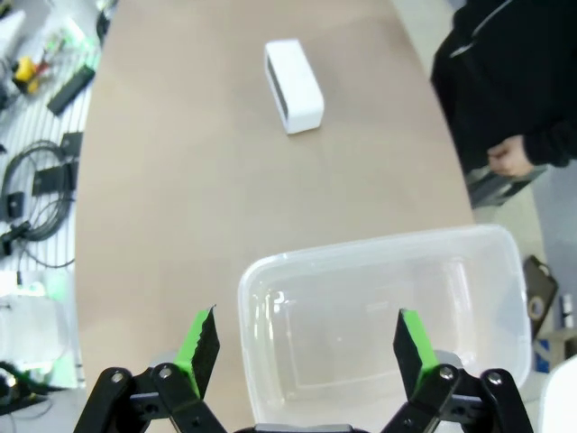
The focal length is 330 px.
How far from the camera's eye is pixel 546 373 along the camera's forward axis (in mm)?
1133

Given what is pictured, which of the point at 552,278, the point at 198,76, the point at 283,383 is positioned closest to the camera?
the point at 283,383

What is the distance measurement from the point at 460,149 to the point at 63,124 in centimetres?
94.7

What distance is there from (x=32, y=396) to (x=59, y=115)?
25.36 inches

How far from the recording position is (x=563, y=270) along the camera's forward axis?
4.447 ft

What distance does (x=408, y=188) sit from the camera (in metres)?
0.45

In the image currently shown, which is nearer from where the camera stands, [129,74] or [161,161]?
[161,161]

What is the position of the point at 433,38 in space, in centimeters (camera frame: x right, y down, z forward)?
(87.9, -113.3, 163.2)

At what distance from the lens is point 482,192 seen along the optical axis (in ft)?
3.90

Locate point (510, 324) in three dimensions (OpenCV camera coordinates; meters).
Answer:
(0.278, 0.125, 0.330)

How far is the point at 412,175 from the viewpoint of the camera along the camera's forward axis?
45.0 cm

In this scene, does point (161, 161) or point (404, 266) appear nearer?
point (404, 266)

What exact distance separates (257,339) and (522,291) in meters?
0.32

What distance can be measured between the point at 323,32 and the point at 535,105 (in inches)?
15.85

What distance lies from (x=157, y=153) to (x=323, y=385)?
0.40m

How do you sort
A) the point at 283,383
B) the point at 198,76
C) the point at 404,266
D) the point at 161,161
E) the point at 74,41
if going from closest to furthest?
1. the point at 283,383
2. the point at 404,266
3. the point at 161,161
4. the point at 198,76
5. the point at 74,41

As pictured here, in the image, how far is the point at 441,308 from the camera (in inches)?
15.94

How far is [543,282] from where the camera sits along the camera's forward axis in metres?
1.29

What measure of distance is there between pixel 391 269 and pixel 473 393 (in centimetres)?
34.3

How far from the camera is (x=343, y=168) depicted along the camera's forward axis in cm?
44.9

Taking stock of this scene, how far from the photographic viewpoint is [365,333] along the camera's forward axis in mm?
396

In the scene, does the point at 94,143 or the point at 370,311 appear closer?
the point at 370,311

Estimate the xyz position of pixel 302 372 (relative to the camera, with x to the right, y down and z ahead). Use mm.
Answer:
(17, 186, 385)
